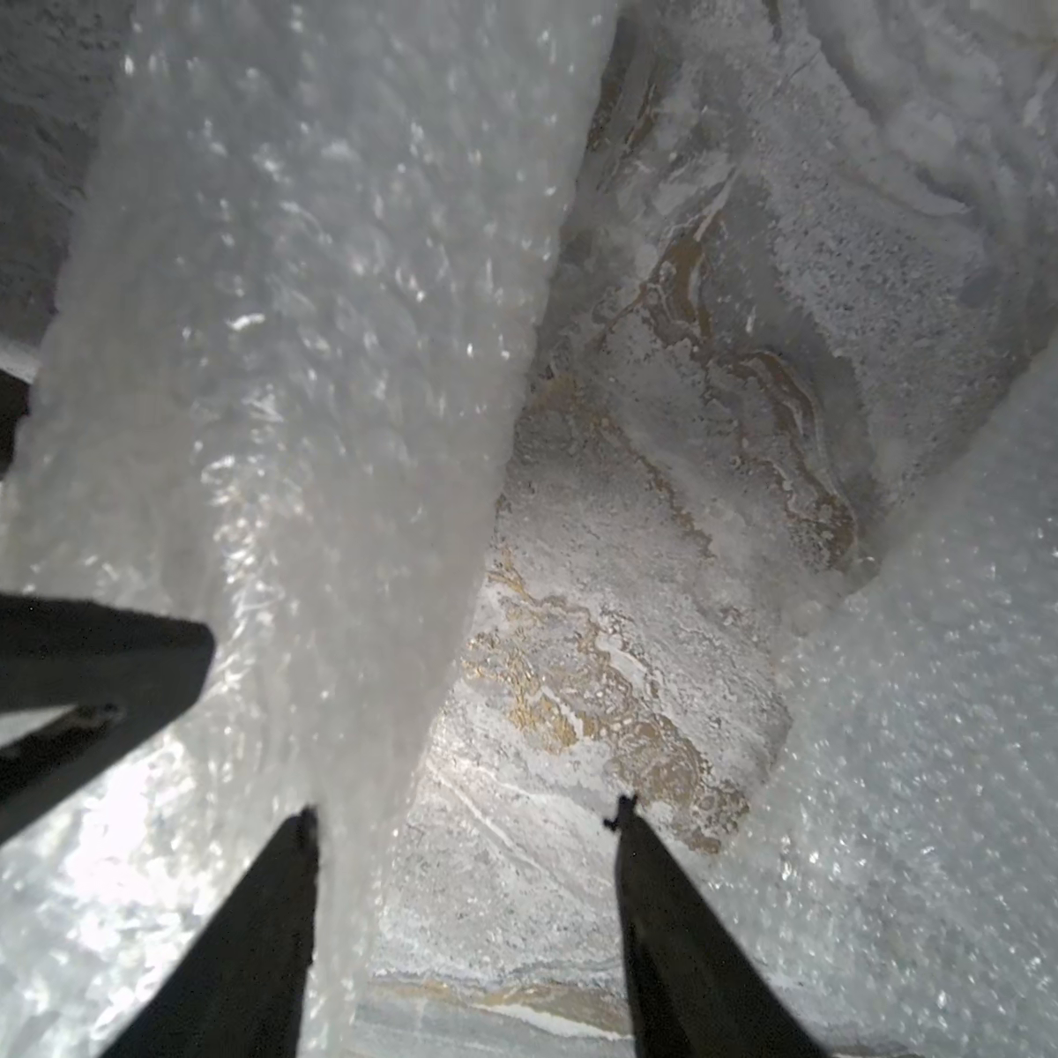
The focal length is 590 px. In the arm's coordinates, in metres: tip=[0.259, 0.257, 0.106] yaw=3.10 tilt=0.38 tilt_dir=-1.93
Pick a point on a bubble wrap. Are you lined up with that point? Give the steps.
Bubble wrap: at (1039, 857)
Spot straight below the gripper: (444, 662)
Gap right in the image: about 0.229 m
Gap up in the image: about -0.081 m
Image right, in the arm's axes = (cos(yaw), sin(yaw)) = (cos(3.10), sin(3.10)) = (-0.999, 0.042)
Image up, in the arm's axes = (-sin(yaw), cos(yaw)) = (-0.042, -0.999)
Move = gap right * image right + gap up * image up = 0.229 * (-0.999, 0.042) + (-0.081) * (-0.042, -0.999) = (-0.225, 0.091) m
Target = tip + move = (0.259, 0.257) + (-0.225, 0.091) = (0.034, 0.348) m
Distance to move = sqrt((-0.225)^2 + 0.091^2) = 0.243 m
Lined up (within 0.02 m)? 0.243 >= 0.02, so no
